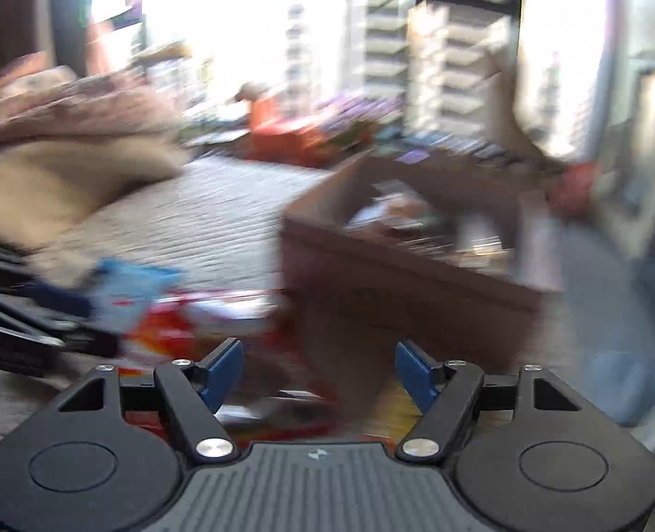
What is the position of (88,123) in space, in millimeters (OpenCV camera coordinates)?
(-276, -165, 311)

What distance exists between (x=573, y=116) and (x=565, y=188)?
0.589m

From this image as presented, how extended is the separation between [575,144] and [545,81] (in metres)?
0.511

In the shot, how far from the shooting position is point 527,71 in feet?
5.439

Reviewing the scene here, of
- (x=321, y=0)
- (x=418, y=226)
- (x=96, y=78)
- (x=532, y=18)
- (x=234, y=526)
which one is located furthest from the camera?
(x=321, y=0)

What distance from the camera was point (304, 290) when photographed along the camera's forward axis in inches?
10.39

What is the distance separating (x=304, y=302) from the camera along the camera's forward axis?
0.264 meters

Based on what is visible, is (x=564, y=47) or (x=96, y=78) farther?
(x=564, y=47)

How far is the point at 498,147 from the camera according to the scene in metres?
1.445

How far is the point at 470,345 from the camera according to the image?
0.222m

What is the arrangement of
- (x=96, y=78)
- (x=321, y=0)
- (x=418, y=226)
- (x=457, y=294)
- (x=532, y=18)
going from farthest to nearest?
(x=321, y=0)
(x=532, y=18)
(x=96, y=78)
(x=418, y=226)
(x=457, y=294)

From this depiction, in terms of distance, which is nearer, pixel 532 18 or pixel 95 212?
pixel 95 212

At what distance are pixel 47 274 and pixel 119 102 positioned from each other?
21.8 centimetres

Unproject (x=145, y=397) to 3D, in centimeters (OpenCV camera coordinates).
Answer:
(-4.8, 3.5, 7.9)

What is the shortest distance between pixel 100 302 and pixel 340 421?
0.196 m

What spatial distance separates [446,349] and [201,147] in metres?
2.079

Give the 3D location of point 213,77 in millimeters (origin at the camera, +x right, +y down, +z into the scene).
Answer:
(-760, -1265, 2016)

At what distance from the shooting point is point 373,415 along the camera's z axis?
18.6 cm

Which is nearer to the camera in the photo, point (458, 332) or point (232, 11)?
point (458, 332)

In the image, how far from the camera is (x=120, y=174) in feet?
1.310

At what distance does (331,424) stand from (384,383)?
0.045m

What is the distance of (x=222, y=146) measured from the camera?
6.587 ft

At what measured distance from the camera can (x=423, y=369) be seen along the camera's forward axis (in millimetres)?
102
